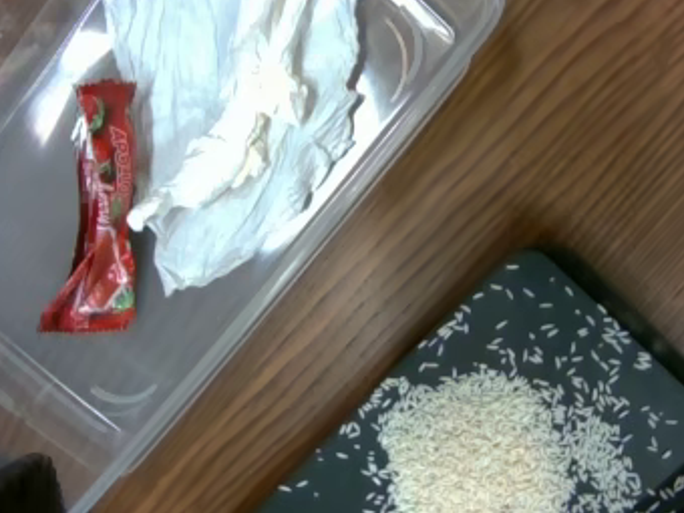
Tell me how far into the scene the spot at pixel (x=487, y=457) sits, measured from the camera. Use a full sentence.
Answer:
In camera coordinates, the spot at pixel (x=487, y=457) has a depth of 14.0 inches.
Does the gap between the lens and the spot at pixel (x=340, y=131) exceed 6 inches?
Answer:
yes
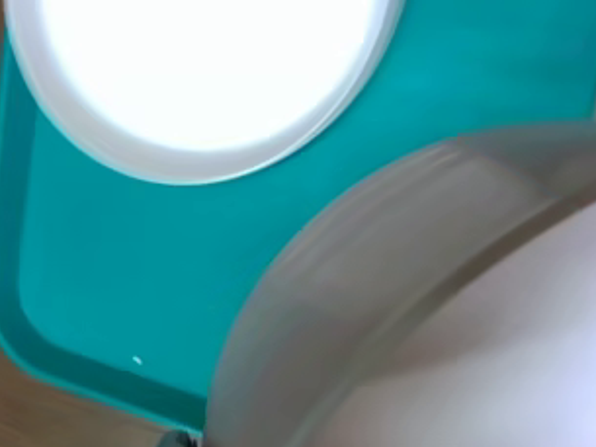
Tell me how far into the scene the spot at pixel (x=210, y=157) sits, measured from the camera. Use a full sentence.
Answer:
In camera coordinates, the spot at pixel (x=210, y=157) has a depth of 11.4 inches.
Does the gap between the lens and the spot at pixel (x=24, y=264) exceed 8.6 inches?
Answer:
yes
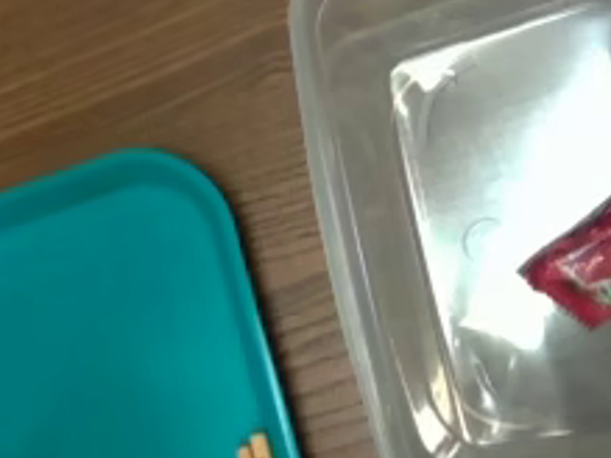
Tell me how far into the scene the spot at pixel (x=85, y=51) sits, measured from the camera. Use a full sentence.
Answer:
In camera coordinates, the spot at pixel (x=85, y=51) has a depth of 16.7 inches.
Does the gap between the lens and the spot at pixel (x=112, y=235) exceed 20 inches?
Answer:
no
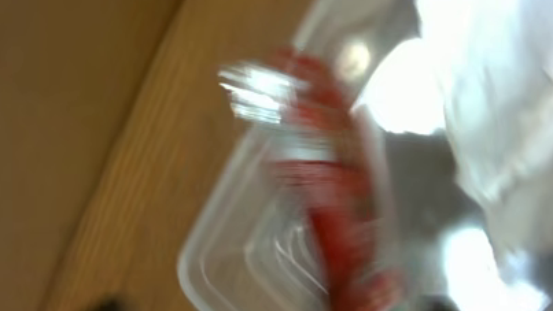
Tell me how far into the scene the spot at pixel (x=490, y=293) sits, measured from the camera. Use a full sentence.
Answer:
In camera coordinates, the spot at pixel (x=490, y=293) has a depth of 10.6 inches.
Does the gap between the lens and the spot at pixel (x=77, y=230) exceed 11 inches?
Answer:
yes
